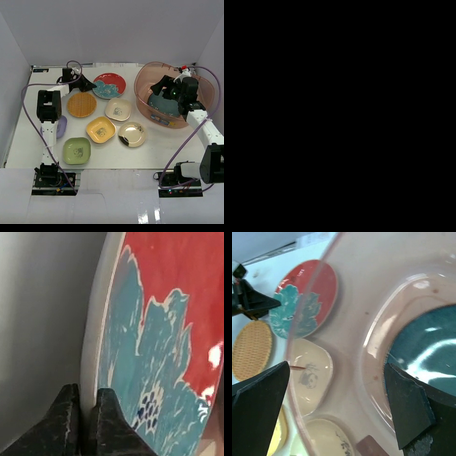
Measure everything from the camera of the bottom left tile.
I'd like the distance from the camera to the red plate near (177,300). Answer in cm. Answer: Approximately 22.6 cm.
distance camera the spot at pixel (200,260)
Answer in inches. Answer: I'd estimate 9.5 in.
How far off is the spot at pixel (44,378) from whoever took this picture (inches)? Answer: 5.7 in, roughly.
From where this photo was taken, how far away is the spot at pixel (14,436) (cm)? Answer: That's 13.5 cm.
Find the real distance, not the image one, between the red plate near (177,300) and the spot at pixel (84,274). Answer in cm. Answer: Straight line: 8.7 cm.
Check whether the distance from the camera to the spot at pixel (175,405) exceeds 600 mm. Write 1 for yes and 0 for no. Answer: 0
